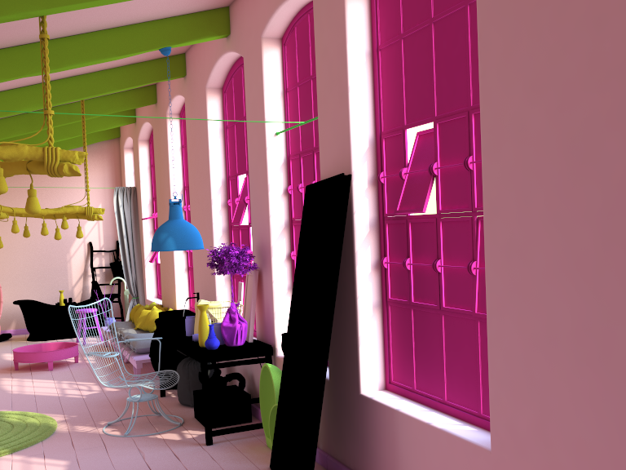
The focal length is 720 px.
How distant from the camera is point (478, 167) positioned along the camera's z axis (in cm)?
395

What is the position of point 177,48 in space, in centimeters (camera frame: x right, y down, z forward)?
(-163, -224, 888)

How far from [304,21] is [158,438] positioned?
3919 mm

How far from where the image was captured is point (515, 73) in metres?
3.28

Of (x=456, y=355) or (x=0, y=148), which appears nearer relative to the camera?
(x=456, y=355)

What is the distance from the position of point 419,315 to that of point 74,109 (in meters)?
7.76

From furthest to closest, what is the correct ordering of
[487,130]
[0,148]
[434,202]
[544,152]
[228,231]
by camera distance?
[434,202]
[228,231]
[0,148]
[487,130]
[544,152]

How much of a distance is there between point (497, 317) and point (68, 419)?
5475 millimetres

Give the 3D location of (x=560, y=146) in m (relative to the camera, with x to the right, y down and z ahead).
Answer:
(1.05, -0.38, 3.03)

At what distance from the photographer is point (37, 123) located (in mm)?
10559

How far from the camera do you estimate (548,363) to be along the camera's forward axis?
314 cm

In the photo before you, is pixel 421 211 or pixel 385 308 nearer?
pixel 421 211

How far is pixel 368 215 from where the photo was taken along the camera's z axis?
4995 mm

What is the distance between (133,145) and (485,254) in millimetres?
10916

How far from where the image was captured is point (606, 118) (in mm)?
2783

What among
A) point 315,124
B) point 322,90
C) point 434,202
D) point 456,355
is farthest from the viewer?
point 434,202

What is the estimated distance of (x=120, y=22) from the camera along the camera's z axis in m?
6.88

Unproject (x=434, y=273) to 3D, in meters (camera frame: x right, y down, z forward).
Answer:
(0.75, 0.24, 4.40)

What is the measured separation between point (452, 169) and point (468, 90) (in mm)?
461

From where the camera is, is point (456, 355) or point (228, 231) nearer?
point (456, 355)

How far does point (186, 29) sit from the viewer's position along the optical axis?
7269 millimetres

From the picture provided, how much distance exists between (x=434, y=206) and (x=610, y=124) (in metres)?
9.13

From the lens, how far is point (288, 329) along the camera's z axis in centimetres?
561
